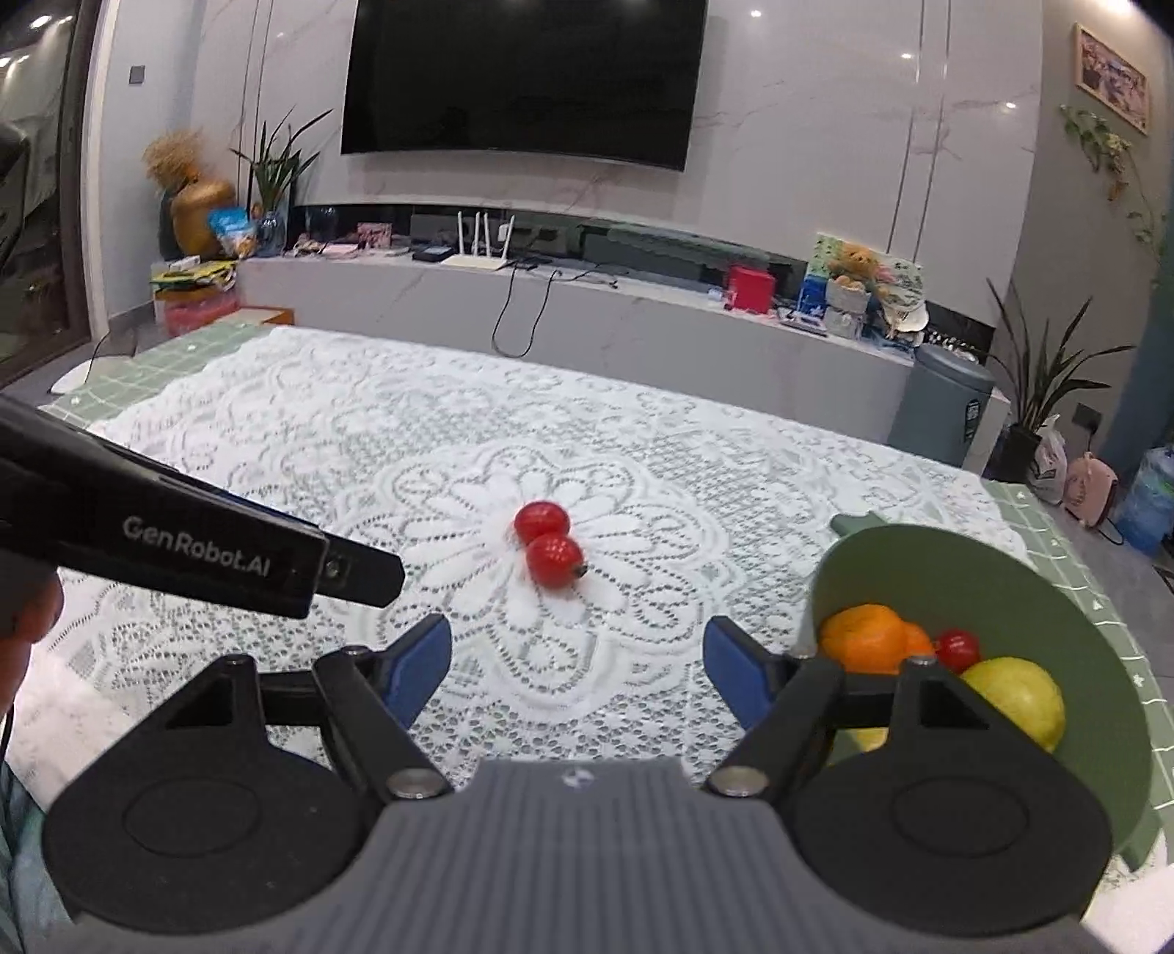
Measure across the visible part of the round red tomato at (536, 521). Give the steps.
Physical size ≈ 3.1 cm
Edges: (515, 527), (566, 513)
Apparent size = √((566 - 515)² + (527 - 513)²) = 53 px
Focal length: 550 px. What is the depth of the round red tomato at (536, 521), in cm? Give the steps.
Distance = focal length × physical size / apparent size = 550 × 3.1 / 53 = 32.2 cm
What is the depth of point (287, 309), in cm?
177.1
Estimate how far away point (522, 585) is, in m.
0.301
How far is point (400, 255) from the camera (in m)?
1.741
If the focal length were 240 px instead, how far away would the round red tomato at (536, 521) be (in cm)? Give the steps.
Distance = focal length × physical size / apparent size = 240 × 3.1 / 53 = 14.0 cm
